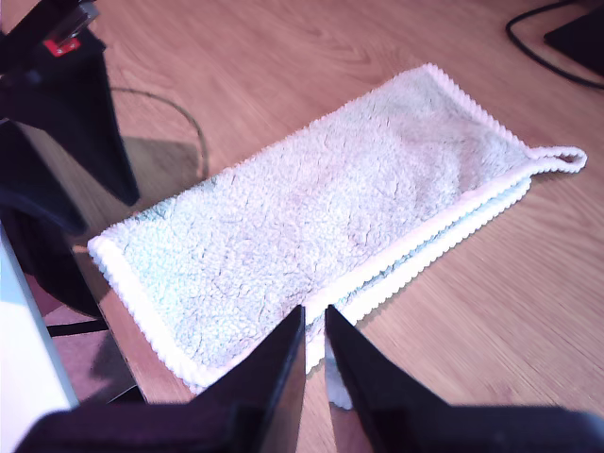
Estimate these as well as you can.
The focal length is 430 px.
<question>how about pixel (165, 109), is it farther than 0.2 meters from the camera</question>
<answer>yep</answer>
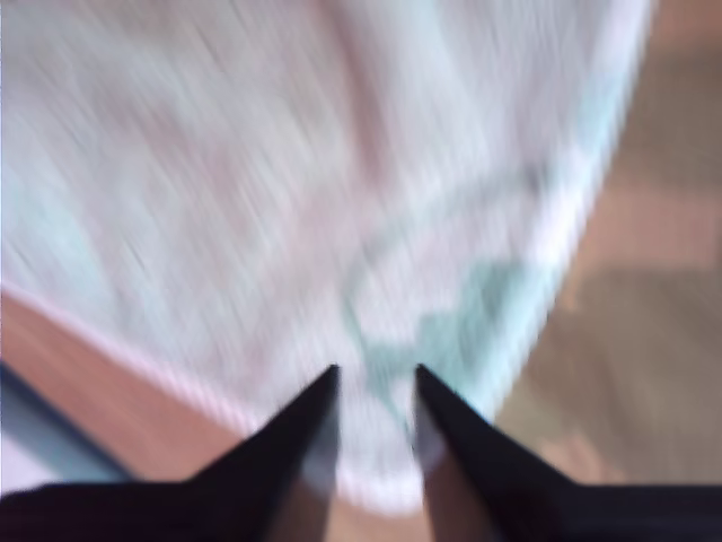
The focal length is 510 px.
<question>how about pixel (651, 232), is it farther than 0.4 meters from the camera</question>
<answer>nope</answer>
